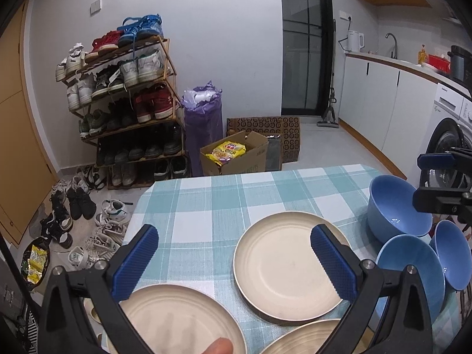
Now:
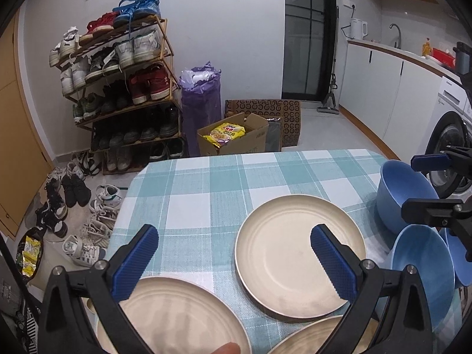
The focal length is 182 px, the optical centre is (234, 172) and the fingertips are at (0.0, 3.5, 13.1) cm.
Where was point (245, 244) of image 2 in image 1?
[243, 256]
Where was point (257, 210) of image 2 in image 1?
[254, 225]
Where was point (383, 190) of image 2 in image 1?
[372, 205]
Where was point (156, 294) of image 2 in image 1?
[161, 299]
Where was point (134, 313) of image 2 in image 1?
[139, 318]
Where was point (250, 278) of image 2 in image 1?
[246, 286]
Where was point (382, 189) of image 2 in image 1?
[371, 204]
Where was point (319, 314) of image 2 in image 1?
[310, 317]
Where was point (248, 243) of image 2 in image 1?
[245, 255]
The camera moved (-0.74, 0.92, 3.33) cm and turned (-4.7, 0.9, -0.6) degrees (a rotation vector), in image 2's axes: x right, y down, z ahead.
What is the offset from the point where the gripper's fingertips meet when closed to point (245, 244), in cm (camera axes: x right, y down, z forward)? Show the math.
Match in image 1: (243, 256)
Lens distortion: small
Corrected for the turn = (243, 256) rotated by (4.7, -0.9, 0.6) degrees = (239, 239)
Shift in x = 239 − 245 = -6 px, too small to triangulate
Depth ≈ 24.0 cm
Right of the camera ≈ 1.5 cm
Down from the camera ≈ 10.1 cm
From the fingertips = (right, down, depth) − fingertips = (1.5, 10.1, 24.0) − (0.0, 3.5, 13.1) = (1.5, 6.6, 10.9) cm
Is that point where the fingertips would close? no
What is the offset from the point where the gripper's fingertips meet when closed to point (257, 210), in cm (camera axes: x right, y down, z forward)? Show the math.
Match in image 1: (254, 225)
Lens distortion: small
Corrected for the turn = (254, 225) rotated by (4.7, -0.9, 0.6) degrees = (250, 209)
Shift in x = 250 − 257 = -7 px, too small to triangulate
Depth ≈ 27.0 cm
Right of the camera = (x − centre x) × depth ÷ focal length = (257 − 234) × 27.0 ÷ 182 = 3.4 cm
Down from the camera = (y − centre y) × depth ÷ focal length = (210 − 172) × 27.0 ÷ 182 = 5.6 cm
From the fingertips = (right, down, depth) − fingertips = (3.4, 5.6, 27.0) − (0.0, 3.5, 13.1) = (3.4, 2.1, 13.9) cm
Is that point where the fingertips would close? no
